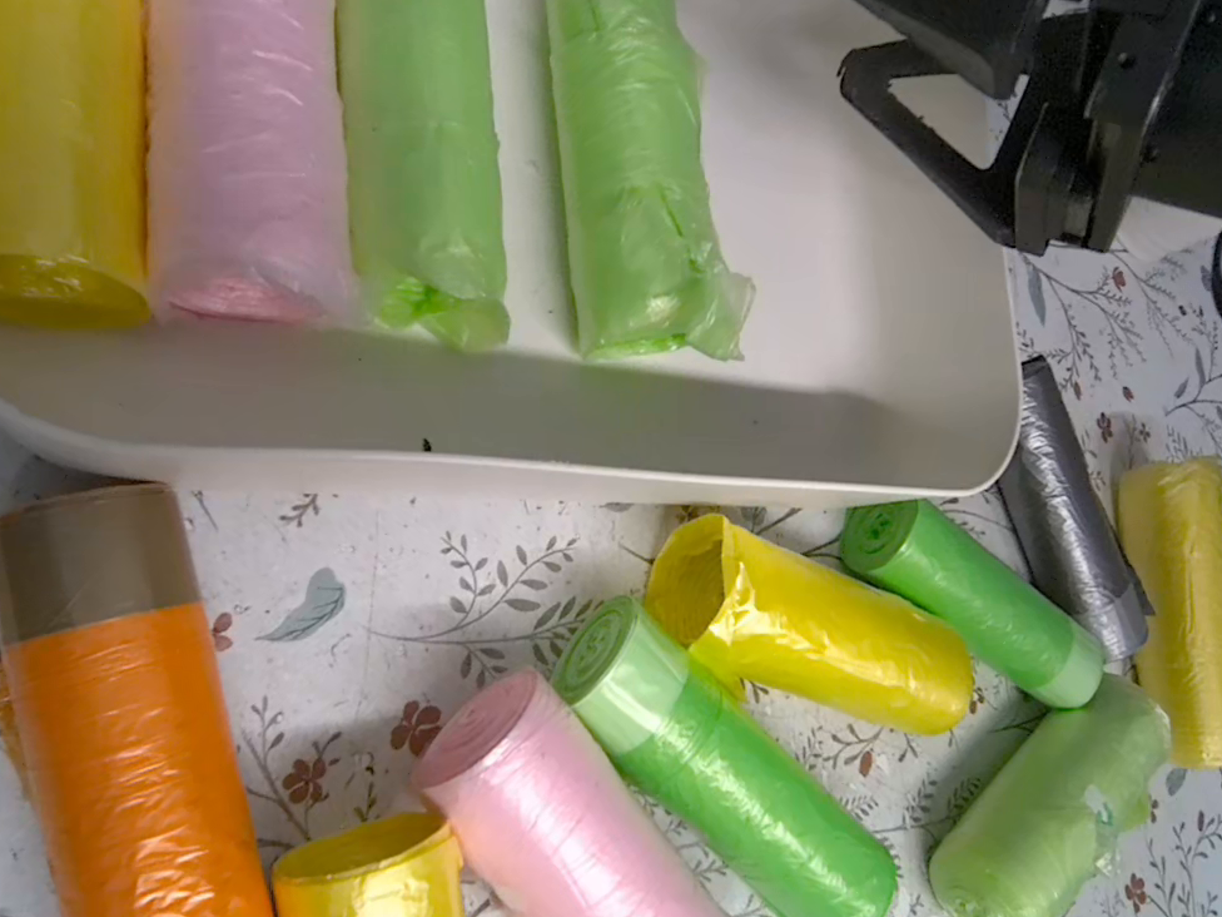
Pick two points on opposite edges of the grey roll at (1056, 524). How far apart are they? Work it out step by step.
Real size ≈ 4.4 cm
Edges: (1018, 540), (1104, 505)
Size in pixels = √((1104 - 1018)² + (540 - 505)²) = 93 px
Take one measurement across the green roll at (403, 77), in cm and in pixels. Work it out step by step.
Real size ≈ 4.6 cm
Edges: (339, 83), (490, 71)
Size in pixels = √((490 - 339)² + (83 - 71)²) = 151 px
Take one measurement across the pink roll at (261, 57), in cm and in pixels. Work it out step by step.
Real size ≈ 4.8 cm
Edges: (147, 64), (334, 54)
Size in pixels = √((334 - 147)² + (64 - 54)²) = 187 px
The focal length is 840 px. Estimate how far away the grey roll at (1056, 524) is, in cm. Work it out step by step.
Distance = focal length × real size / size in pixels = 840 × 4.4 / 93 = 39.7 cm
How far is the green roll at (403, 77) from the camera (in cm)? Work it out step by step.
Distance = focal length × real size / size in pixels = 840 × 4.6 / 151 = 25.6 cm
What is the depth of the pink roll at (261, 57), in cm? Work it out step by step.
Distance = focal length × real size / size in pixels = 840 × 4.8 / 187 = 21.6 cm
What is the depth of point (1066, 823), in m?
0.360
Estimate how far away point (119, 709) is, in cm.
19.5
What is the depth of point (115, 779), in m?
0.193
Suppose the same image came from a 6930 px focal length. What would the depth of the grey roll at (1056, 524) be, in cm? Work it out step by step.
Distance = focal length × real size / size in pixels = 6930 × 4.4 / 93 = 327.9 cm
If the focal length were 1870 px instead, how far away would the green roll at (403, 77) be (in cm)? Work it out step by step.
Distance = focal length × real size / size in pixels = 1870 × 4.6 / 151 = 57.0 cm
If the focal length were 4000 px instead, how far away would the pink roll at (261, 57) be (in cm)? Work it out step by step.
Distance = focal length × real size / size in pixels = 4000 × 4.8 / 187 = 102.7 cm
